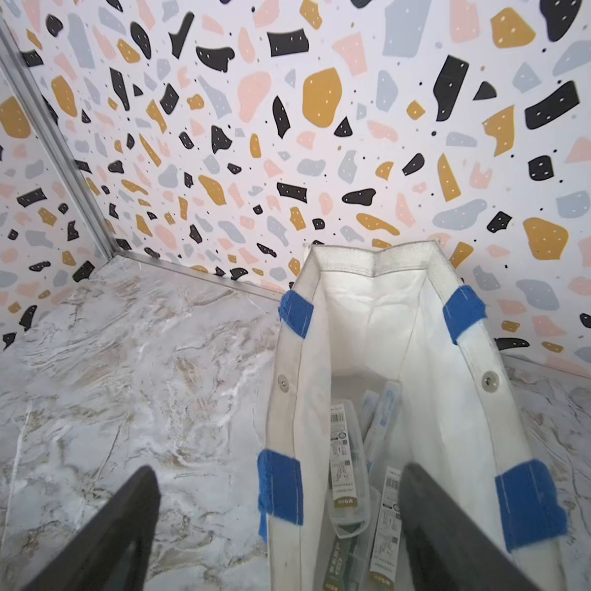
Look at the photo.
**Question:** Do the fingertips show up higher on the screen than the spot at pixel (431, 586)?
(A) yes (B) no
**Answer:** A

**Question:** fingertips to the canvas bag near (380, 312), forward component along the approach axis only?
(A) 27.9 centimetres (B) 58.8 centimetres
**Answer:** A

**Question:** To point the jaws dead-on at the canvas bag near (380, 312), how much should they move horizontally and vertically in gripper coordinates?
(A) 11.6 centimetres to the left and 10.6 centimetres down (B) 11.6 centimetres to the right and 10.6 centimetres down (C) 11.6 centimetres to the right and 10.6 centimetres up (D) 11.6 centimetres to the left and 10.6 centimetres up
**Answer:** B

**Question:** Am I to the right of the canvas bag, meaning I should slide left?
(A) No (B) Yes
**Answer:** A

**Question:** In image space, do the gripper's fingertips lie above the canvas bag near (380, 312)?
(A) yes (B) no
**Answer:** B

